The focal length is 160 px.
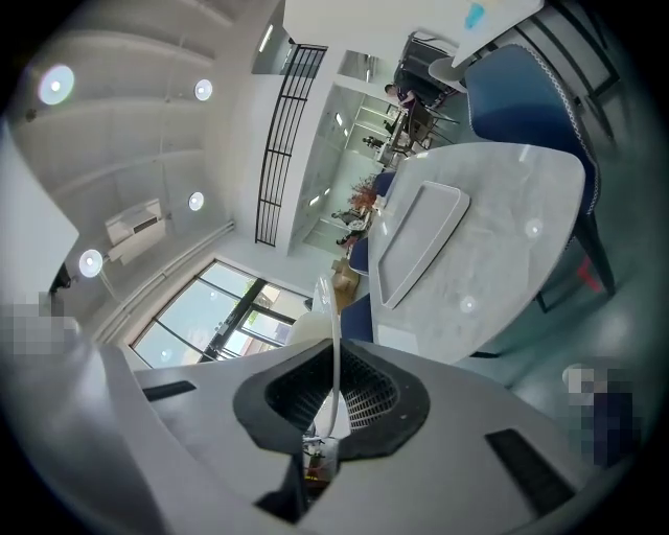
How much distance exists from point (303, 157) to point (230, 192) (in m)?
2.650

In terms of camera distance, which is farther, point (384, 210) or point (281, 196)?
point (281, 196)

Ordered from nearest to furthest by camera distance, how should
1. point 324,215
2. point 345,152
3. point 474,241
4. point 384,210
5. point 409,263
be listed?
point 474,241 < point 409,263 < point 384,210 < point 345,152 < point 324,215

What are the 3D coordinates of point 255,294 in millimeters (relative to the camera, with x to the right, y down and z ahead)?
(-2262, 855, 4085)

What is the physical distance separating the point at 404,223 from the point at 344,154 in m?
6.009

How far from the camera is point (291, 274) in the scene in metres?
4.764

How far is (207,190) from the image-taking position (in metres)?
4.067

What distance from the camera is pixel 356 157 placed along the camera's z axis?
16.995 feet

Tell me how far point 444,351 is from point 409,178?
0.801 m

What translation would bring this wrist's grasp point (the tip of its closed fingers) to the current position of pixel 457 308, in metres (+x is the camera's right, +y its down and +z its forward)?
(0.223, 0.028, 0.131)

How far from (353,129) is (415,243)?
6.257 metres

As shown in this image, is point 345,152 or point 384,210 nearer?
point 384,210

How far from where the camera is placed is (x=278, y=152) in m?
3.520

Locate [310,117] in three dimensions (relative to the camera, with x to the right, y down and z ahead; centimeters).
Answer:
(-61.0, -347.8, 293.5)

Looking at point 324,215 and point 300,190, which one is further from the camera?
point 324,215

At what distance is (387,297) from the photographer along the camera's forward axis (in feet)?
1.663

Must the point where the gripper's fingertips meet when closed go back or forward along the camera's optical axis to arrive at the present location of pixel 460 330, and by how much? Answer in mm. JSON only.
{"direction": "forward", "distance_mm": 105}

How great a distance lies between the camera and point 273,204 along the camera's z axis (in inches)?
175.49

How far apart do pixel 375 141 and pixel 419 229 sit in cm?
599.0

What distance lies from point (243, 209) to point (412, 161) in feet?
17.485

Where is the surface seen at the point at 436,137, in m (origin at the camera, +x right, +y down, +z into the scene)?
(1.644, -2.082, 1.926)

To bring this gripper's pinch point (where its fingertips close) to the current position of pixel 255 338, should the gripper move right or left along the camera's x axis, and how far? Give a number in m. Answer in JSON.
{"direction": "left", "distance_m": 1.928}

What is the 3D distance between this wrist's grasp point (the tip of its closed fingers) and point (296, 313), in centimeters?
438.9

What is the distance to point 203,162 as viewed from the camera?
11.529 feet

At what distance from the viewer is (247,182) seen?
4016 mm

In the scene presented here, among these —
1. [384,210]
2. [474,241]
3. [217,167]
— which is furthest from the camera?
[217,167]

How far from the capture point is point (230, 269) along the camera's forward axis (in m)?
4.400
